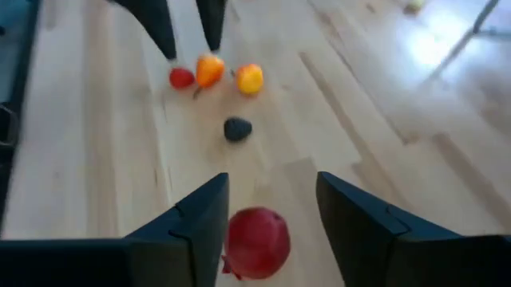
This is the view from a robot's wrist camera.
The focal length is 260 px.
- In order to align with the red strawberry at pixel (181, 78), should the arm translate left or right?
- left
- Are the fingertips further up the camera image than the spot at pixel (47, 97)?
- no
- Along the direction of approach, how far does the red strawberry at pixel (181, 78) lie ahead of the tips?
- 0.190m
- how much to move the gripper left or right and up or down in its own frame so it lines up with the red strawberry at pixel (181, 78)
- left by 0.089m, then up by 0.021m
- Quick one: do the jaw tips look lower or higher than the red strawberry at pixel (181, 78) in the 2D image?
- lower
